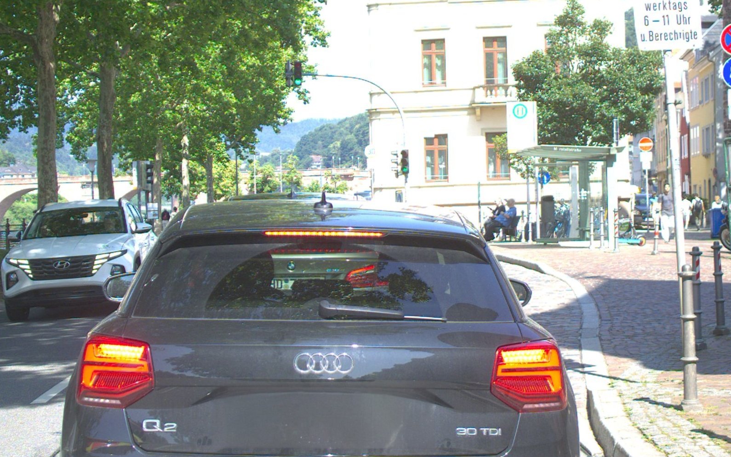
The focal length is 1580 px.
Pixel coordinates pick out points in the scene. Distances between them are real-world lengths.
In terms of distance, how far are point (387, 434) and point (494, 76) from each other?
64.3m

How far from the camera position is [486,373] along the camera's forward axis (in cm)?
514

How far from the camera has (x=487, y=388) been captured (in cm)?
492

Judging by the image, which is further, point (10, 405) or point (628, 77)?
point (628, 77)

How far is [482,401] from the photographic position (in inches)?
194

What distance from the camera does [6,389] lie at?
1305 cm

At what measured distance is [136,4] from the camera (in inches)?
1307

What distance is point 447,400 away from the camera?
494 centimetres

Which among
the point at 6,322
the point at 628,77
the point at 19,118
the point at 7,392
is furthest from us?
the point at 19,118

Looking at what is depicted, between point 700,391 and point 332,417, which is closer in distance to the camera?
point 332,417

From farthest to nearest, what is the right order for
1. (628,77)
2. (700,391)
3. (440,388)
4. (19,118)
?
(19,118) → (628,77) → (700,391) → (440,388)

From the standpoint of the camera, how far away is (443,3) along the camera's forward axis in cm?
6888

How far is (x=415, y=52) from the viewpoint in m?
69.1

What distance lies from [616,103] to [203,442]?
39198 mm

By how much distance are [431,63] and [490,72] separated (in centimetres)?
261

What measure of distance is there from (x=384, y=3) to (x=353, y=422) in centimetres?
6516

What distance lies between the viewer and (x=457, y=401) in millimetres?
4897

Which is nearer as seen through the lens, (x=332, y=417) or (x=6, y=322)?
(x=332, y=417)

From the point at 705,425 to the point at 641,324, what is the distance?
312 inches

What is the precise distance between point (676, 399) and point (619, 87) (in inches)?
1325

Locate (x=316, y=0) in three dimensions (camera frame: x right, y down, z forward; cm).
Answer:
(-137, -628, 4361)

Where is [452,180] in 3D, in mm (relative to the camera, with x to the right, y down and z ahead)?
(3822, -2084, 69144)

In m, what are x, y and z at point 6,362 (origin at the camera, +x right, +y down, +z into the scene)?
(-3.55, 1.31, 15.55)
